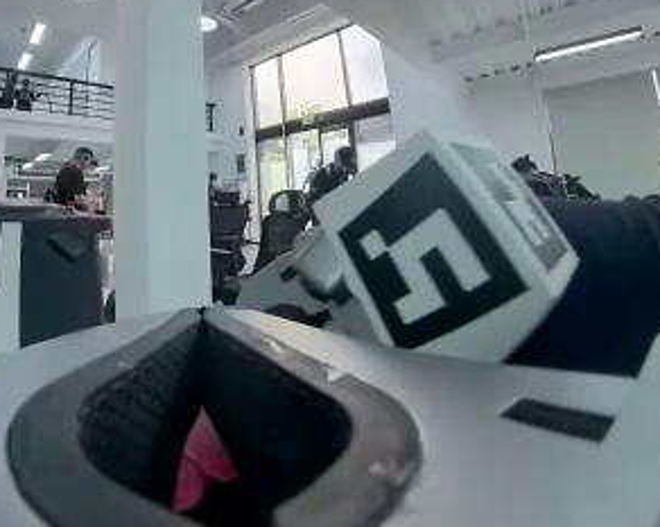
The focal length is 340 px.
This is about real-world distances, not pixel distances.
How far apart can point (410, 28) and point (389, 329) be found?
3.624 m

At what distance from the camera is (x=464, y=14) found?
9.213 ft

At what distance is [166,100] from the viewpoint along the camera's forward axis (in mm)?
790

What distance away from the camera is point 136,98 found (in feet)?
2.501

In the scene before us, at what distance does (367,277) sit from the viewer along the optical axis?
13.7 cm

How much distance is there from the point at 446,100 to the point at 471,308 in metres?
6.010

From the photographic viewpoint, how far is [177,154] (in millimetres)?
850

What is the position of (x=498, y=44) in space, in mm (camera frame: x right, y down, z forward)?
(1925, -2049, 3174)

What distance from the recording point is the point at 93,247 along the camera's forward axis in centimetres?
107.0

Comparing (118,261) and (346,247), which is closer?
(346,247)

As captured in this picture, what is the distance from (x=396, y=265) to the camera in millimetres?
129

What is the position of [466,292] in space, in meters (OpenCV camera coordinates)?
(0.043, 0.010, 0.116)

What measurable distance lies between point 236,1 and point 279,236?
5235 millimetres

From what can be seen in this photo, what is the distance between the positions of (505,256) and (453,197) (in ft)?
0.076

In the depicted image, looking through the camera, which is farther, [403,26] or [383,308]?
[403,26]

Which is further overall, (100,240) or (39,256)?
(100,240)

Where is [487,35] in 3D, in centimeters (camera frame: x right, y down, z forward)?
(183.5, -217.1, 317.7)

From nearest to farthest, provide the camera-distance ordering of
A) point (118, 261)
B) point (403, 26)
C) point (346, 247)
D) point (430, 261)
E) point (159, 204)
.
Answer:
point (430, 261)
point (346, 247)
point (159, 204)
point (118, 261)
point (403, 26)

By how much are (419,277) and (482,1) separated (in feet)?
11.790

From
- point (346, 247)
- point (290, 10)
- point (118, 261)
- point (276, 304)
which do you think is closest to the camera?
point (346, 247)

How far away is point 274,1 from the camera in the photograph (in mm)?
5230

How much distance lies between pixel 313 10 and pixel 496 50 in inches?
142.13

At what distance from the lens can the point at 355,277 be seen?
14.1 cm
